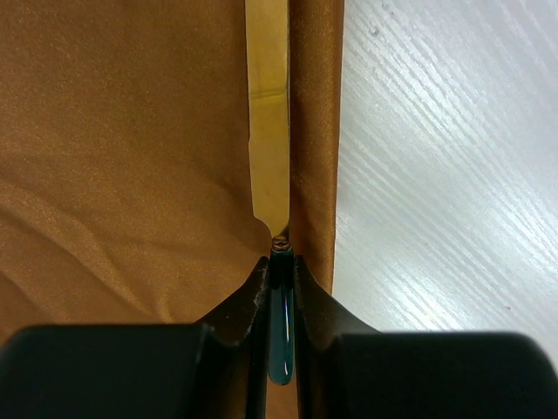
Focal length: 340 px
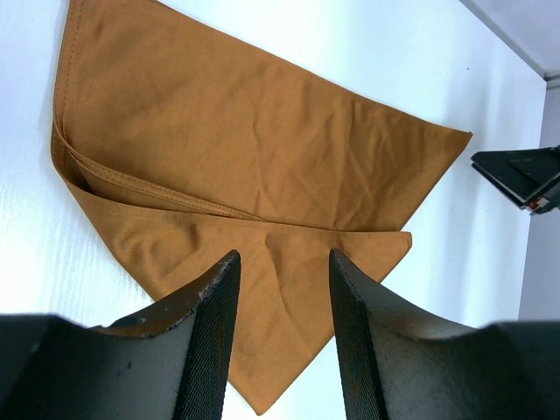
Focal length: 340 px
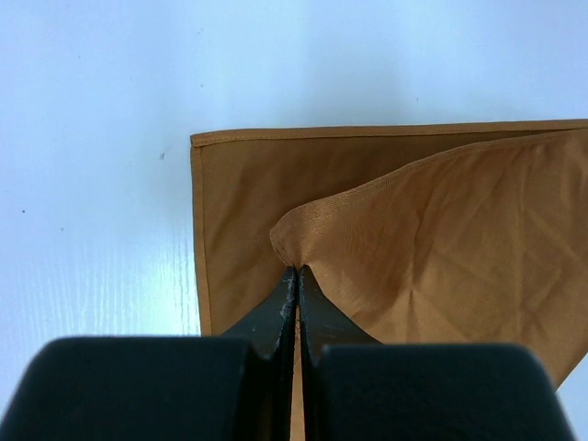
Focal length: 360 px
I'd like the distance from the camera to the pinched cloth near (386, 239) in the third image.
26.3 cm

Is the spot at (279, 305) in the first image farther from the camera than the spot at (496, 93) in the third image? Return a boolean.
False

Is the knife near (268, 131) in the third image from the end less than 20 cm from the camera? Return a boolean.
True

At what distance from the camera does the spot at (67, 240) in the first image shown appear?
15.3 cm

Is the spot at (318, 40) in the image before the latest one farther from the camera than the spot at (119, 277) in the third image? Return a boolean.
True

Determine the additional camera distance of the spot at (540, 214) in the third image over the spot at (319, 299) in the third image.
18.0 cm

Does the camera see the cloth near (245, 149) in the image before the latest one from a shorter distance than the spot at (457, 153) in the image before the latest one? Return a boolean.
True

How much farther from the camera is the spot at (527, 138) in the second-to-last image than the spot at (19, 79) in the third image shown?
36.4 cm

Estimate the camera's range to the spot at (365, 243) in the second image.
37.1 cm

